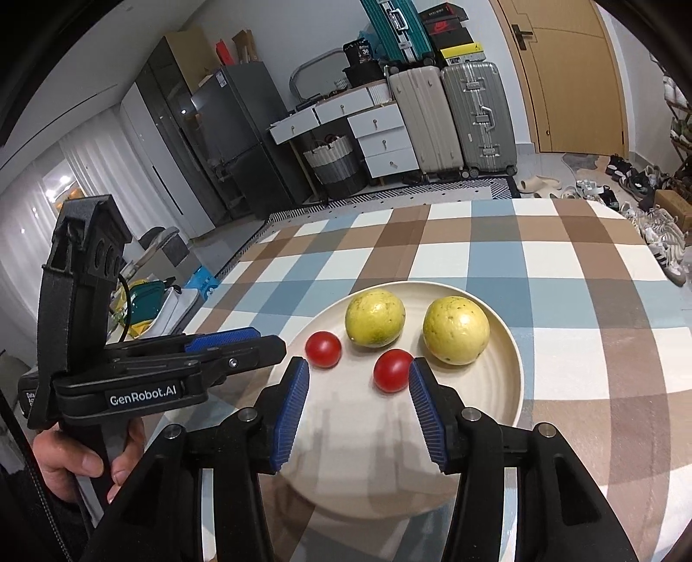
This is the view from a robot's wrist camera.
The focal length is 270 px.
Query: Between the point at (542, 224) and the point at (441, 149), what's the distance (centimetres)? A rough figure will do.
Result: ~146 cm
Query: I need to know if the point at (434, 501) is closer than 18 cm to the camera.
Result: Yep.
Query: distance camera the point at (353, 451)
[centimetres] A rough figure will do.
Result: It's about 18 cm away.
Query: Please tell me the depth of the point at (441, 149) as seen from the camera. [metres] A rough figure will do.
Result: 1.42 m from the camera.
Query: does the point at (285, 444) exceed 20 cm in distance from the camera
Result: Nope.
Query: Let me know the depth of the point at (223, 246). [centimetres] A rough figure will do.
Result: 239 cm or so.
